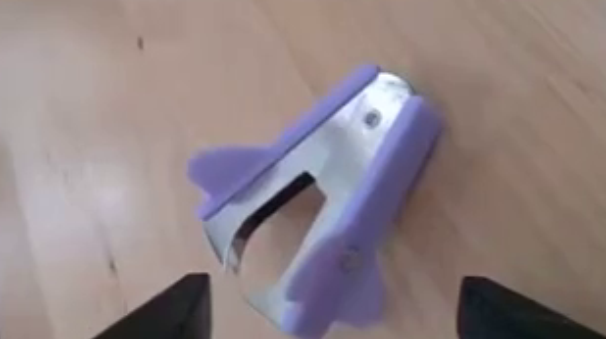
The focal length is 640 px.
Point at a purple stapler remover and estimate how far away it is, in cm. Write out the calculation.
Location: (352, 151)
Endpoints: (296, 127), (383, 289)
Size in pixels = √((383 - 296)² + (289 - 127)²) = 184 px
Physical size ≈ 3.9 cm
Depth = focal length × physical size / size in pixels = 640 × 3.9 / 184 = 13.6 cm
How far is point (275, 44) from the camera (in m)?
0.17
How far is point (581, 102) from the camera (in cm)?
11.0
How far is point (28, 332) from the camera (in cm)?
25.0
